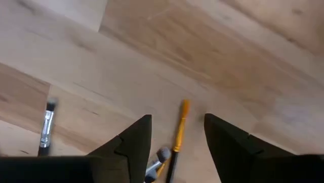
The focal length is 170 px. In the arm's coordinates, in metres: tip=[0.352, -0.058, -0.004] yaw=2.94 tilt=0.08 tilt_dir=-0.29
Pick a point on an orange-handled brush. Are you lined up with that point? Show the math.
Orange-handled brush: pixel (179, 129)
Spot straight below the gripper: (181, 115)
Error right in the image ≈ -0.001 m
Error up in the image ≈ -0.010 m
Image right, in the arm's axes = (cos(yaw), sin(yaw)) = (cos(2.94), sin(2.94)) = (-0.980, 0.200)
Image up, in the arm's axes = (-sin(yaw), cos(yaw)) = (-0.200, -0.980)
Move = error right * image right + error up * image up = -0.001 * (-0.980, 0.200) + (-0.010) * (-0.200, -0.980) = (0.003, 0.010) m
Goal = tip + move = (0.352, -0.058) + (0.003, 0.010) = (0.355, -0.048) m
Distance to move = sqrt(0.003^2 + 0.010^2) = 0.010 m
Lined up (within 0.02 m)? 0.010 < 0.02, so yes
